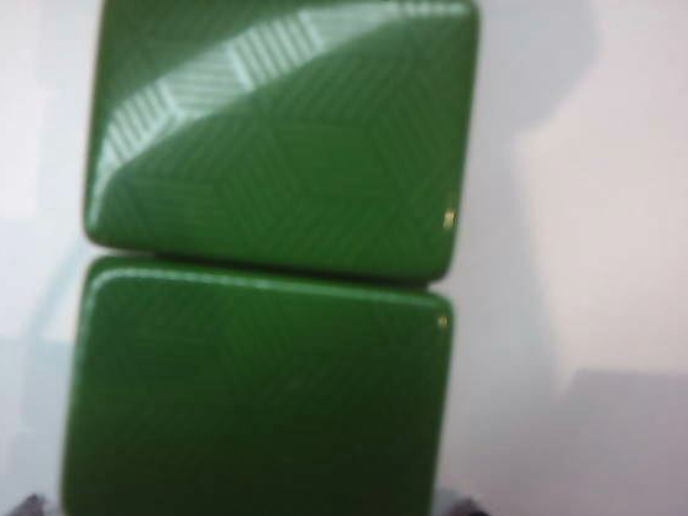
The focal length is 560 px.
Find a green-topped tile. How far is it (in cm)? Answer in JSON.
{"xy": [283, 135], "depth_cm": 6.1}
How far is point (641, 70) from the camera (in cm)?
10.0
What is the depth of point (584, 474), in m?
0.103
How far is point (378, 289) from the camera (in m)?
0.061
